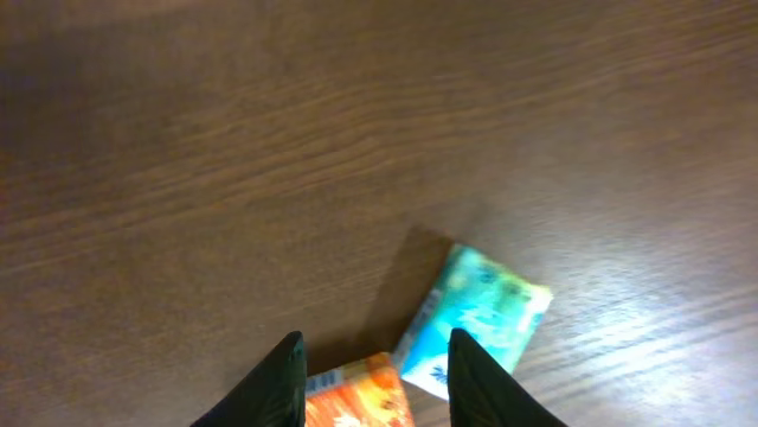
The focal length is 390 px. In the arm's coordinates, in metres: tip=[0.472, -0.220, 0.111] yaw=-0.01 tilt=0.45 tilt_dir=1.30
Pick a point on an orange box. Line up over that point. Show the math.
Orange box: at (353, 393)
Going straight down, the gripper lands at: (350, 271)
Gap right in the picture ≈ 0.001 m
Gap up in the picture ≈ -0.056 m
Picture right, in the arm's axes = (cos(yaw), sin(yaw)) = (cos(-0.01), sin(-0.01)) = (1.000, -0.010)
Picture up, in the arm's axes = (-sin(yaw), cos(yaw)) = (0.010, 1.000)
Move = gap right × picture right + gap up × picture up = 0.001 × (1.000, -0.010) + (-0.056) × (0.010, 1.000) = (0.000, -0.056) m
New position = tip + move = (0.472, -0.220) + (0.000, -0.056) = (0.472, -0.276) m
Distance to move = √(0.000² + (-0.056)²) = 0.056 m
Lined up already (within 0.02 m)? 0.056 ≥ 0.02, so no
